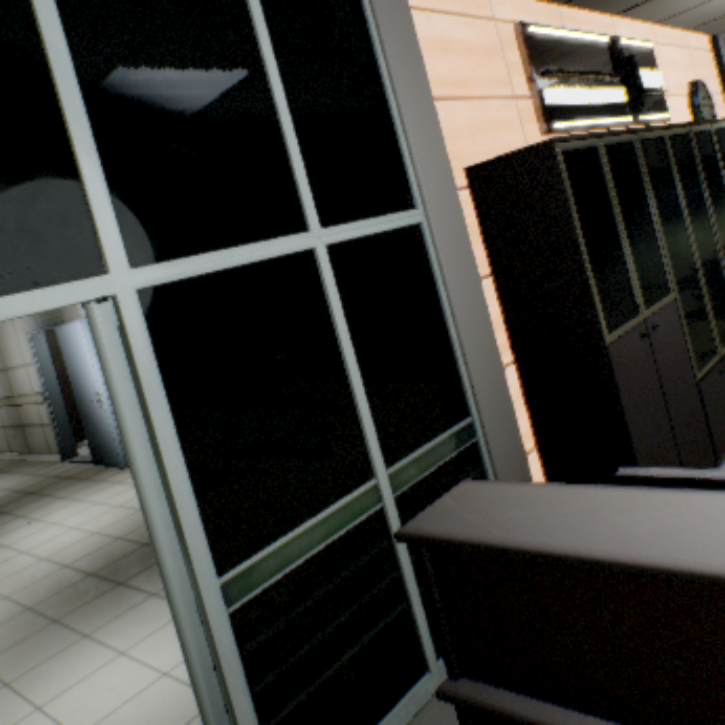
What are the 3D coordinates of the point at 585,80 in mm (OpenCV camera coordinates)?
(1637, -2092, 4777)

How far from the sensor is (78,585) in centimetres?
538

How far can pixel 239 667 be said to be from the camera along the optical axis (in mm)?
2385

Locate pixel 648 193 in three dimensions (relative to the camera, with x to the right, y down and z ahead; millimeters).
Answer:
(1733, -1047, 4039)

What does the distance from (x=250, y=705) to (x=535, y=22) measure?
4.33m

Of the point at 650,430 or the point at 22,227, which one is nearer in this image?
the point at 22,227

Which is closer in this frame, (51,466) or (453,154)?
(453,154)

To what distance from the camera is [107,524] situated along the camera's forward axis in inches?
265

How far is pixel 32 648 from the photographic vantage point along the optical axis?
4519 mm

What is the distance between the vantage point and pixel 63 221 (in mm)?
2043

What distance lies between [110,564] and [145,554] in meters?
0.30

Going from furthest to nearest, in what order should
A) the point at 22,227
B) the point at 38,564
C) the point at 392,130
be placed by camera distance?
the point at 38,564 → the point at 392,130 → the point at 22,227

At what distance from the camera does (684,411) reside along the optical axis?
4.04m

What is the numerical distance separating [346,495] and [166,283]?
1.15 meters

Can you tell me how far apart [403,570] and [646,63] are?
503 cm

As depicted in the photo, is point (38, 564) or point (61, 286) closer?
point (61, 286)

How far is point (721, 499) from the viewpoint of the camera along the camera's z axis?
4.89ft

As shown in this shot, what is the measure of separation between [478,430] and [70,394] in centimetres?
963

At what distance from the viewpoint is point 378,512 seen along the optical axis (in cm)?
296

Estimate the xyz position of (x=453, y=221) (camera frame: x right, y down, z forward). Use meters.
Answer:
(0.47, -0.76, 3.46)

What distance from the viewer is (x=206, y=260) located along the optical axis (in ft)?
7.83

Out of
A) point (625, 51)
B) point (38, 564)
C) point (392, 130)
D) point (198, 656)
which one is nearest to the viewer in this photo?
point (198, 656)

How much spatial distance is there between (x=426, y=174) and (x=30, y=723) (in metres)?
3.50
